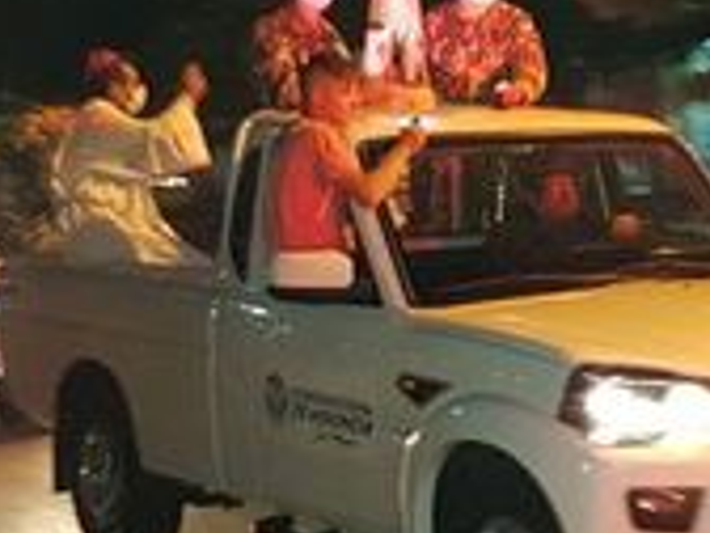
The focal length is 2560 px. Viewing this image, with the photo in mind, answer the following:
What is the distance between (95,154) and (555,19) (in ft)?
56.2

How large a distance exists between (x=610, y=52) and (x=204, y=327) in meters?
19.5

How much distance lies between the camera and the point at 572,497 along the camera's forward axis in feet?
23.7

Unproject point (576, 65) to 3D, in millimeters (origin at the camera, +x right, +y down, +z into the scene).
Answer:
(2504, -2274, 28851)

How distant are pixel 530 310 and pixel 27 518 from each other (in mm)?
4549

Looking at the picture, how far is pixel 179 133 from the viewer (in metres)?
11.8

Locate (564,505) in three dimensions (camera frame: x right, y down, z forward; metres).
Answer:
(0.59, 0.68, 7.26)

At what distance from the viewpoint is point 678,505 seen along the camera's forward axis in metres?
7.11

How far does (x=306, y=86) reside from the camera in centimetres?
878

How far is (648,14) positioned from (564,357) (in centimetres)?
1402

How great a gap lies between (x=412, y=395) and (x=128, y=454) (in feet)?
8.28

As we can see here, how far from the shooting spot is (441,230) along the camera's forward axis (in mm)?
8769

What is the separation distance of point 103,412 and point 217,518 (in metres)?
1.25

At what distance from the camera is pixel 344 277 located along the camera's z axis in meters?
8.12

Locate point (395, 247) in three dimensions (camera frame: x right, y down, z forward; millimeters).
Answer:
(132, -62, 8394)

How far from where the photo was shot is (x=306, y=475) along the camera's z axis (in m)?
8.74

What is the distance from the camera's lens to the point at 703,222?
8.96 meters

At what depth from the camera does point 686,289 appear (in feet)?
26.6
